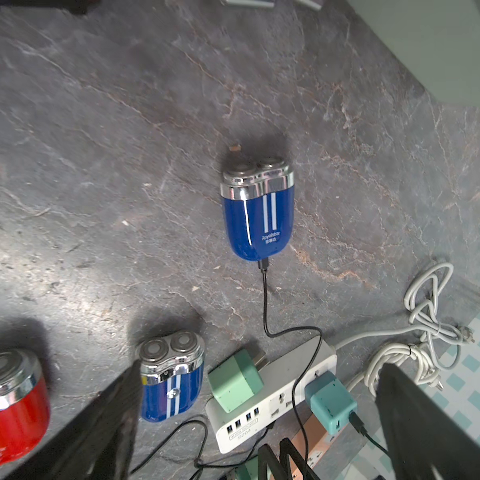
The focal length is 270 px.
Input: Determine whether the plugged-in teal adapter seen at (330,399) or the light green USB charger block seen at (234,379) is closer to the camera.
A) the light green USB charger block
B) the plugged-in teal adapter
Output: A) the light green USB charger block
Input: Measure the width of the plugged-in teal adapter seen at (330,399) from the image.
A) 8 cm
B) 4 cm
Output: B) 4 cm
